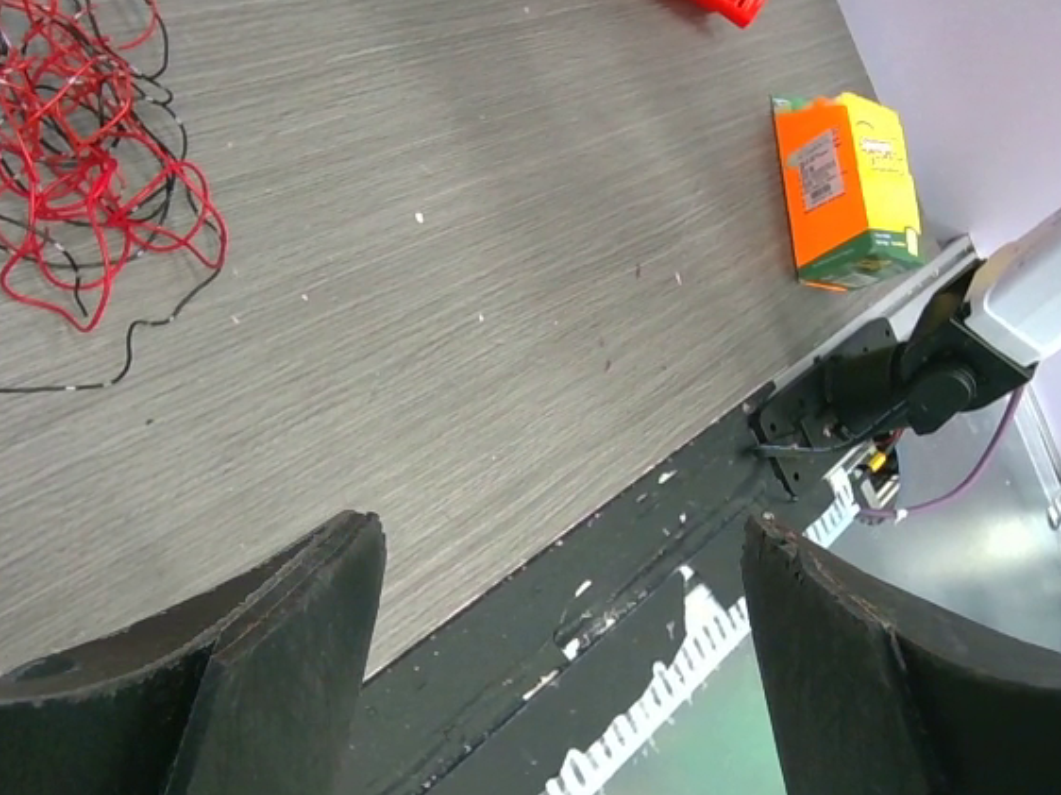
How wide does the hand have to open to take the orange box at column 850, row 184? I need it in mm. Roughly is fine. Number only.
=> 96
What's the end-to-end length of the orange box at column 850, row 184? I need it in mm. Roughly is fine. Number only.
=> 142
